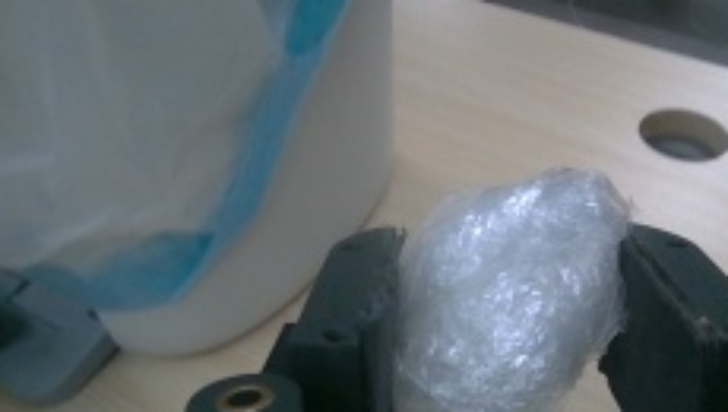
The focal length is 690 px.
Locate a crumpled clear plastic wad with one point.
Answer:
[504, 312]

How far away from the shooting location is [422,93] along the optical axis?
411 mm

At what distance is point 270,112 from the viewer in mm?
223

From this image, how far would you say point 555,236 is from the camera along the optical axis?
103 mm

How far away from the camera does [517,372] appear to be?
89 millimetres

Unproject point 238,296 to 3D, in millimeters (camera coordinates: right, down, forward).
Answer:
(-47, 35, 272)

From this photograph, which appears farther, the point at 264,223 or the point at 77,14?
the point at 264,223

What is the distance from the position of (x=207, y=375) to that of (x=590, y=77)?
0.926 feet

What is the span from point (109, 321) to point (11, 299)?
2.15 inches

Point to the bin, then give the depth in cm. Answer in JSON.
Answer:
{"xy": [93, 90], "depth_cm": 18.8}

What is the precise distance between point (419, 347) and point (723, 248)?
10.40 inches

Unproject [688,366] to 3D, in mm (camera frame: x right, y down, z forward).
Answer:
(36, 18, 72)

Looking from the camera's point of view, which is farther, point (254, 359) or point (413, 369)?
point (254, 359)

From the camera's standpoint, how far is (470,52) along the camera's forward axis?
44.1 centimetres

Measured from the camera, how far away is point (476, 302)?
9.6cm

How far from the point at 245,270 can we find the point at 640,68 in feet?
0.943

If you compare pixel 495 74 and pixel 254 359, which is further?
pixel 495 74

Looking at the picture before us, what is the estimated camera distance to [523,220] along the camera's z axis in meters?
0.108

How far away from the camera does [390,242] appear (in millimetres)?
107
